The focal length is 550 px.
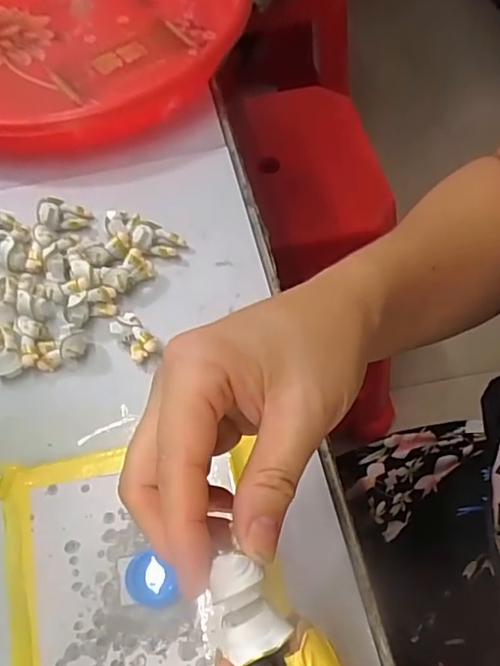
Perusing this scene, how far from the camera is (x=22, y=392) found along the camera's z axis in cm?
33.7

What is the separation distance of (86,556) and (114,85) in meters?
0.380

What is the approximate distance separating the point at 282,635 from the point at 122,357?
0.224m

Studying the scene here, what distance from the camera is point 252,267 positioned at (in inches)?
15.43

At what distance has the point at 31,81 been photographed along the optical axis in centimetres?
51.7

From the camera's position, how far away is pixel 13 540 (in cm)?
27.9

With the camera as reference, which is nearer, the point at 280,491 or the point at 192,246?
the point at 280,491

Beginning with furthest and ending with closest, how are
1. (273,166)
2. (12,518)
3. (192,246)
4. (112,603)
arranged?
(273,166)
(192,246)
(12,518)
(112,603)

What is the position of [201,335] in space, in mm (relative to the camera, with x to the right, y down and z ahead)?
(-16, 4, 187)

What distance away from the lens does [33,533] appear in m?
0.278

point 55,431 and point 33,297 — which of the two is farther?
point 33,297

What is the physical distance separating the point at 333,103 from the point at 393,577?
72.2cm

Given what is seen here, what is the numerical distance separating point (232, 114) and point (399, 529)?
0.647 m

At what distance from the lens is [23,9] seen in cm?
58.7

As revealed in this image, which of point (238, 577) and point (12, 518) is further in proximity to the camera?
point (12, 518)

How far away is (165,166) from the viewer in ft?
1.490

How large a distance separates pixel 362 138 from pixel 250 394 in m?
0.760

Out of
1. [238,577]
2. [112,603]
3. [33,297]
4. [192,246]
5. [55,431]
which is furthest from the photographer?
[192,246]

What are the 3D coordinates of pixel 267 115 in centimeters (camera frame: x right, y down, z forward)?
(2.8, -27.8, 87.0)

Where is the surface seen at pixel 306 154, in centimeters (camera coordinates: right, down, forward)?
(8.2, -22.7, 85.2)

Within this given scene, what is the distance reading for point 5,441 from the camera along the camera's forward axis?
1.042 feet

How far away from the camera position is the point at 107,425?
320mm

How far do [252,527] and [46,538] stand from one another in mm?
159
